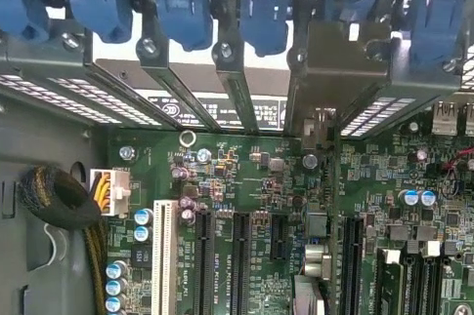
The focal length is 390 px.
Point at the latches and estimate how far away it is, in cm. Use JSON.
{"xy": [263, 16], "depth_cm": 9.1}
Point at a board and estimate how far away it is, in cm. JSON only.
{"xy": [225, 173], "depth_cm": 21.1}
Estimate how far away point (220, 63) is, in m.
0.10
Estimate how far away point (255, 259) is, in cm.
21.4
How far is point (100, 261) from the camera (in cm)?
20.6
